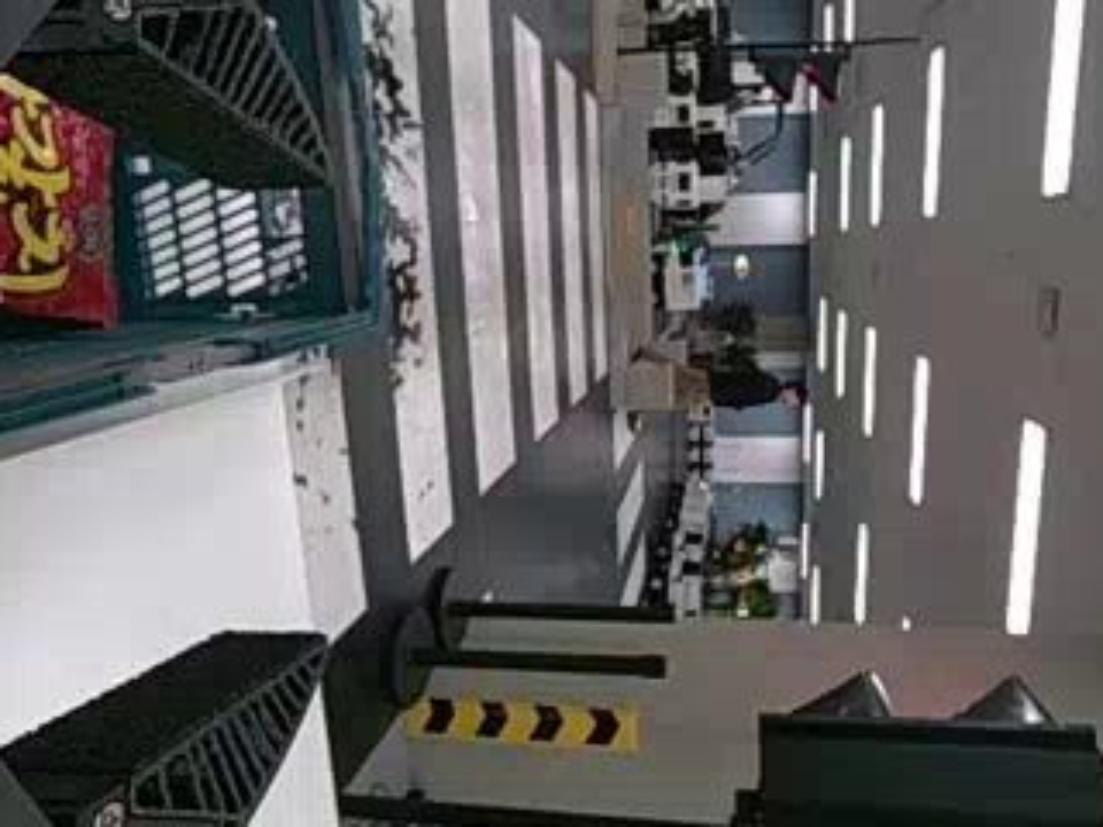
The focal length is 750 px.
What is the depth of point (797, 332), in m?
12.093
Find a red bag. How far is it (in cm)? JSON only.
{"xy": [43, 146], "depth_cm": 32.9}
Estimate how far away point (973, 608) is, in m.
4.810
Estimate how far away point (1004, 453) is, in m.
4.316
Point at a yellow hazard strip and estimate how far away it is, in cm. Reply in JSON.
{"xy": [449, 718], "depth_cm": 249.1}
